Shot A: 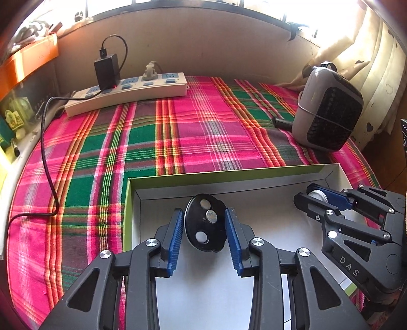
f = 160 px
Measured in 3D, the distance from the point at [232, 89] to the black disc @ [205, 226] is 304 mm.
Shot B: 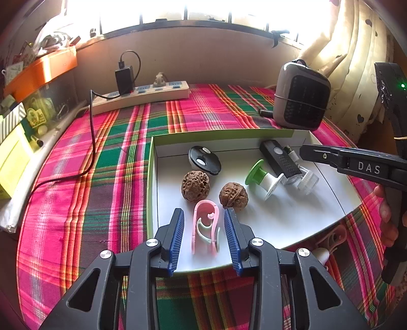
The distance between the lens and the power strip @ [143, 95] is 305 mm.
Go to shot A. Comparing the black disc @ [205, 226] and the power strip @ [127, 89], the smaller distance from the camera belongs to the black disc.
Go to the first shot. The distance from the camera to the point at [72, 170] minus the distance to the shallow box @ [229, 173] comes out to 23 mm.
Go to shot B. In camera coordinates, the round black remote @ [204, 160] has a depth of 169 mm.
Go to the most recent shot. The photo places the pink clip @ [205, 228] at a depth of 124 mm.
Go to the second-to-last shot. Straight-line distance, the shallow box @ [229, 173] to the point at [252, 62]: 405 mm.
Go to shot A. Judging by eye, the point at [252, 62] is 350 mm from the camera.
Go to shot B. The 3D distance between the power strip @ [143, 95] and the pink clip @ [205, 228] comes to 317 mm.
